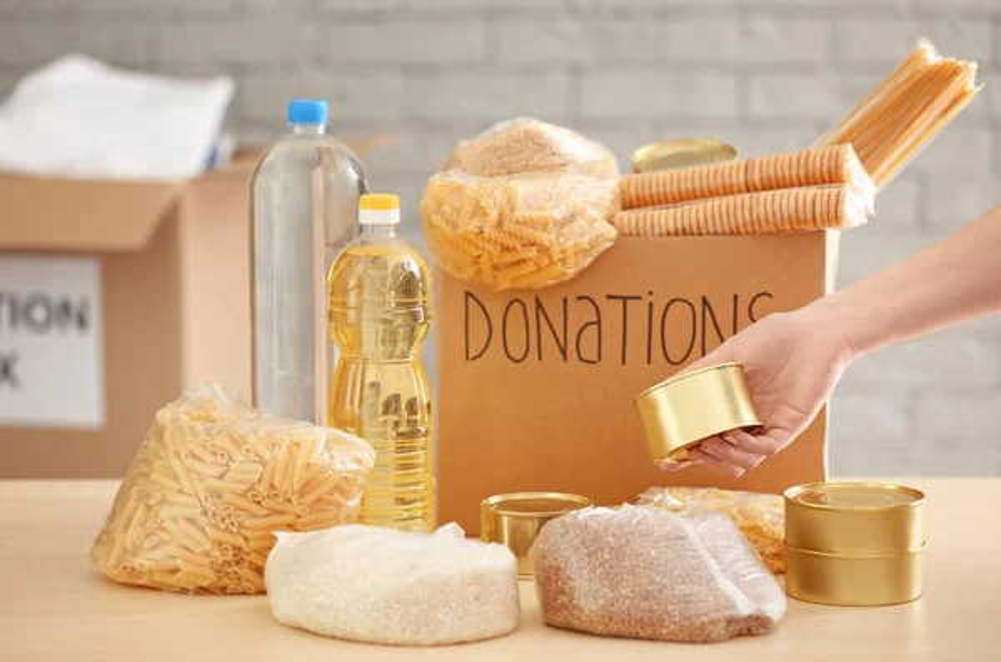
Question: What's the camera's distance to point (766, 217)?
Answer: It's about 1.73 meters away.

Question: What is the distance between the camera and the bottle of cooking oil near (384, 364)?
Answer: Its depth is about 1.72 meters.

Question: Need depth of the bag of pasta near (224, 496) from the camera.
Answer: That's 1.58 meters.

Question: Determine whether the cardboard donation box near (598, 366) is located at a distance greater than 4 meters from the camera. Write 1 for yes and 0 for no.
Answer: 0

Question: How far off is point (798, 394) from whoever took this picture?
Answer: Estimated at 1.65 meters.

